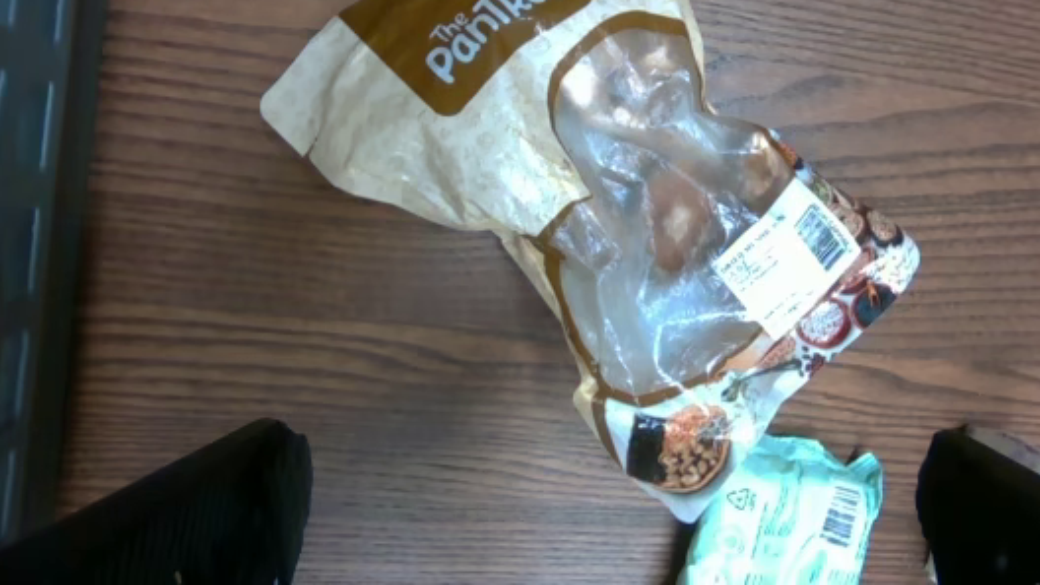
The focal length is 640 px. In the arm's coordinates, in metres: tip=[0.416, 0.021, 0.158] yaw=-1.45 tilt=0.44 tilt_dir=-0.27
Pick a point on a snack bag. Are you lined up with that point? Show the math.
Snack bag: at (485, 101)
Where the gripper would land: (534, 294)
Offset right in the image: about -0.019 m
Offset up in the image: about 0.068 m
Image right, in the arm's axes = (cos(yaw), sin(yaw)) = (cos(-1.45), sin(-1.45)) = (0.121, -0.993)
Image up, in the arm's axes = (-sin(yaw), cos(yaw)) = (0.993, 0.121)
Move = offset right * image right + offset up * image up = -0.019 * (0.121, -0.993) + 0.068 * (0.993, 0.121) = (0.065, 0.027) m
New position = tip + move = (0.416, 0.021) + (0.065, 0.027) = (0.481, 0.048) m
Length of the move = sqrt(0.065^2 + 0.027^2) = 0.070 m
Lined up (within 0.02 m)? 0.070 >= 0.02, so no
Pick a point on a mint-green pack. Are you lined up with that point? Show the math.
Mint-green pack: at (792, 513)
Where the gripper would land: (534, 294)
Offset right in the image: about 0.103 m
Offset up in the image: about -0.088 m
Image right, in the arm's axes = (cos(yaw), sin(yaw)) = (cos(-1.45), sin(-1.45)) = (0.121, -0.993)
Image up, in the arm's axes = (-sin(yaw), cos(yaw)) = (0.993, 0.121)
Move = offset right * image right + offset up * image up = 0.103 * (0.121, -0.993) + (-0.088) * (0.993, 0.121) = (-0.075, -0.113) m
New position = tip + move = (0.416, 0.021) + (-0.075, -0.113) = (0.341, -0.092) m
Length of the move = sqrt((-0.075)^2 + (-0.113)^2) = 0.136 m
Lined up (within 0.02 m)? 0.136 >= 0.02, so no
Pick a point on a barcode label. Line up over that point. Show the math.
Barcode label: at (845, 505)
Where the gripper would land: (534, 294)
Offset right in the image: about 0.127 m
Offset up in the image: about -0.087 m
Image right, in the arm's axes = (cos(yaw), sin(yaw)) = (cos(-1.45), sin(-1.45)) = (0.121, -0.993)
Image up, in the arm's axes = (-sin(yaw), cos(yaw)) = (0.993, 0.121)
Move = offset right * image right + offset up * image up = 0.127 * (0.121, -0.993) + (-0.087) * (0.993, 0.121) = (-0.071, -0.137) m
New position = tip + move = (0.416, 0.021) + (-0.071, -0.137) = (0.345, -0.116) m
Length of the move = sqrt((-0.071)^2 + (-0.137)^2) = 0.154 m
Lined up before moving (within 0.02 m)? 0.154 >= 0.02, so no
